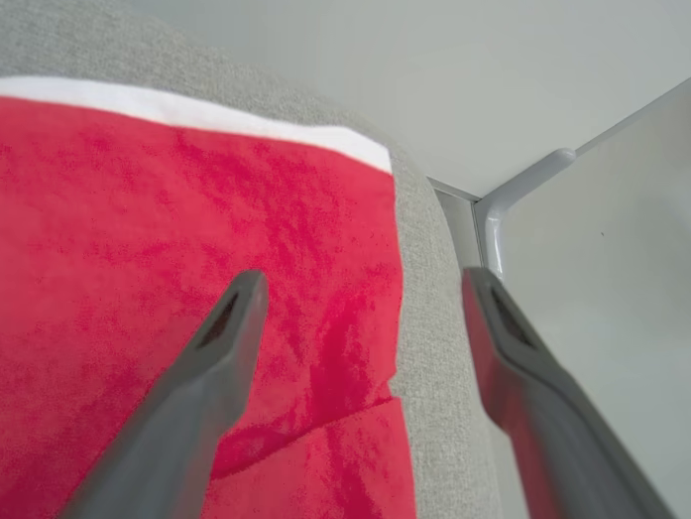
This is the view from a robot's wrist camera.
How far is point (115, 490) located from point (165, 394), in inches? approx 0.6 in
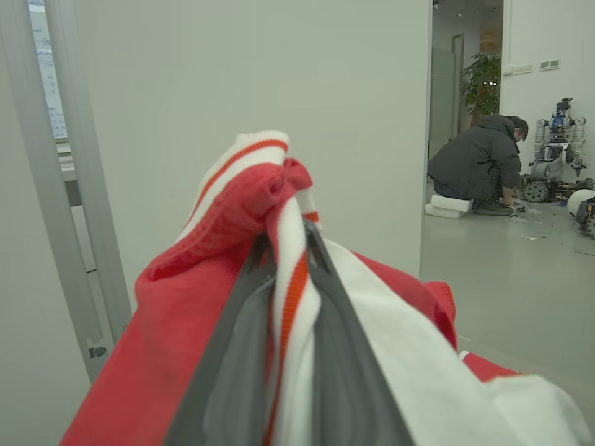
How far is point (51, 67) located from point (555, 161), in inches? approx 155.5 in
